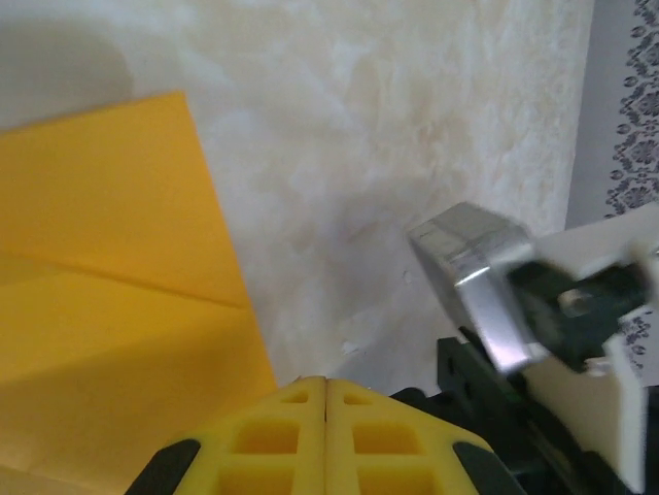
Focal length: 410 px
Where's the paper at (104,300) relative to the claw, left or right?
left
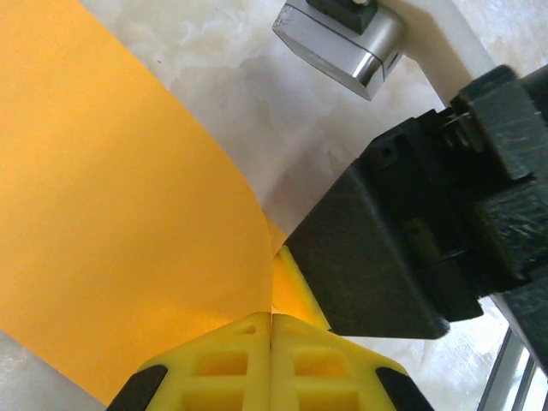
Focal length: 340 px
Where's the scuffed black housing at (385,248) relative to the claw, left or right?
right
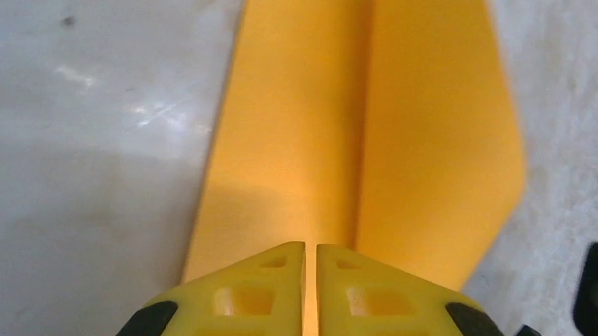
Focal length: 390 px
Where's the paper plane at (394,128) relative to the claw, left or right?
right
